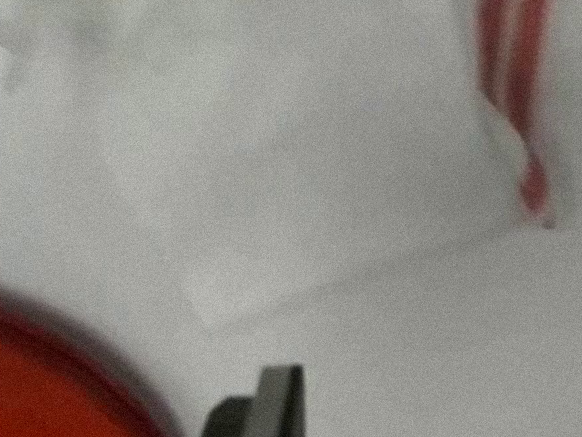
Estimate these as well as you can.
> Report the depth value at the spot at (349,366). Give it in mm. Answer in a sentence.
I'd say 417 mm.
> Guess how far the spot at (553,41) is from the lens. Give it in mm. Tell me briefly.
About 345 mm from the camera.
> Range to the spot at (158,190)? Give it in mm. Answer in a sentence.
I'd say 369 mm.
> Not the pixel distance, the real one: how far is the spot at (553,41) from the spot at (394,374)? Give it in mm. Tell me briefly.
roughly 157 mm
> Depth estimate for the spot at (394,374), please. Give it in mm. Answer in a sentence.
It's 418 mm away.
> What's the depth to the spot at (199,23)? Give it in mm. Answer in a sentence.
It's about 330 mm away.
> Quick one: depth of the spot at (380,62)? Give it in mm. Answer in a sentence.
Its depth is about 327 mm.
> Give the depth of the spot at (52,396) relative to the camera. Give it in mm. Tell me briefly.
About 399 mm from the camera.
